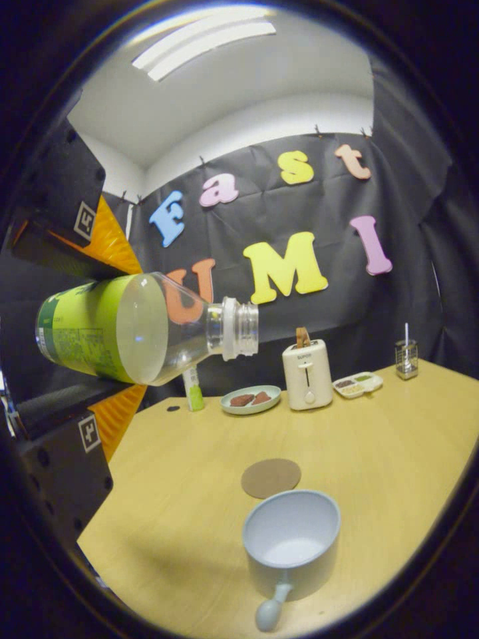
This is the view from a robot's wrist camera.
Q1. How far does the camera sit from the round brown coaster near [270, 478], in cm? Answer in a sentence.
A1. The round brown coaster near [270, 478] is at a depth of 28.3 cm.

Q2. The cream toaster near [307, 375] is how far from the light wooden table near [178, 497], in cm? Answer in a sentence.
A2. The estimated distance from the cream toaster near [307, 375] to the light wooden table near [178, 497] is 42.0 cm.

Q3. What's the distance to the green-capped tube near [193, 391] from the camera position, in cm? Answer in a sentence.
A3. The image puts the green-capped tube near [193, 391] at a depth of 66.6 cm.

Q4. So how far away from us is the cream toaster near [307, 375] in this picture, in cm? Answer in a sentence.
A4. Seen from the camera, the cream toaster near [307, 375] lies at a depth of 48.9 cm.

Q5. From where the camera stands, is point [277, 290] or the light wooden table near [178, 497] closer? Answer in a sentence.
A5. Of the light wooden table near [178, 497] and point [277, 290], the one nearer the lens is the light wooden table near [178, 497].

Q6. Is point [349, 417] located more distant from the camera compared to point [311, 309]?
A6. No

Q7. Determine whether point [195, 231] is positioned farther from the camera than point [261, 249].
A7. Yes

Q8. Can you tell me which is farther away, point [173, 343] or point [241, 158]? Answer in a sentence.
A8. For point [173, 343] versus point [241, 158], the deeper object is point [241, 158].

